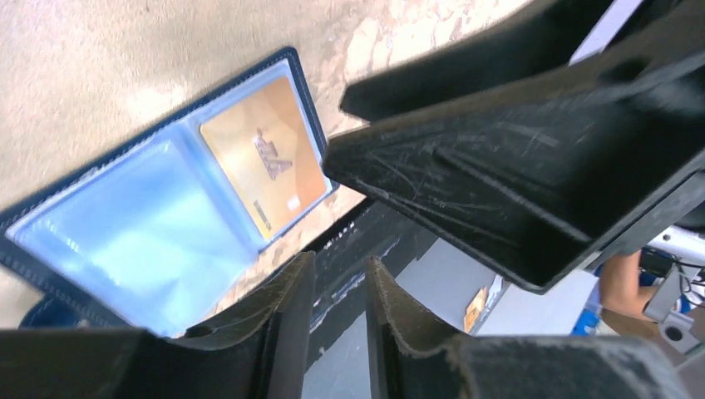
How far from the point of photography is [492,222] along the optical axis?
117 mm

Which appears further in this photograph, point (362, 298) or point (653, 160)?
point (362, 298)

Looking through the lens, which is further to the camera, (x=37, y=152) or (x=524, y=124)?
(x=37, y=152)

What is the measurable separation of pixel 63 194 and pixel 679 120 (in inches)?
7.85

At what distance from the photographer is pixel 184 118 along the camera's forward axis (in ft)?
0.532

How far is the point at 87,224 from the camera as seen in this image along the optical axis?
143 mm

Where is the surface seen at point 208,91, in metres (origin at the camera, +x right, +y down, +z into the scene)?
(-0.072, -0.054, 0.171)

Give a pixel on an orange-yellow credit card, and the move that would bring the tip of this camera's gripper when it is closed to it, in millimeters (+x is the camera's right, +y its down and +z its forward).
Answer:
[261,159], offset (-47, -49, 55)

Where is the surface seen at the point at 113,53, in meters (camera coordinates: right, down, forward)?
(-0.095, -0.058, 0.138)

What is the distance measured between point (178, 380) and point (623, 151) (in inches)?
4.44

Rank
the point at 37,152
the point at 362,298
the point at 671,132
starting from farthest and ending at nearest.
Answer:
the point at 362,298 → the point at 37,152 → the point at 671,132

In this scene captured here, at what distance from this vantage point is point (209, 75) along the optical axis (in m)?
0.168

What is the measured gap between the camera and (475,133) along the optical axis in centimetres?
10.0

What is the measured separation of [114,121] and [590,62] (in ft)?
0.554

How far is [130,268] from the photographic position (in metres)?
0.164

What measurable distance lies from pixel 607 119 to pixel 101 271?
195mm

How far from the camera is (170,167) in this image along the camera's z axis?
6.31 inches

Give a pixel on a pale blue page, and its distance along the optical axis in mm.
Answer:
(125, 233), 155 mm

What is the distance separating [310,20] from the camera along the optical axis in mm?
197
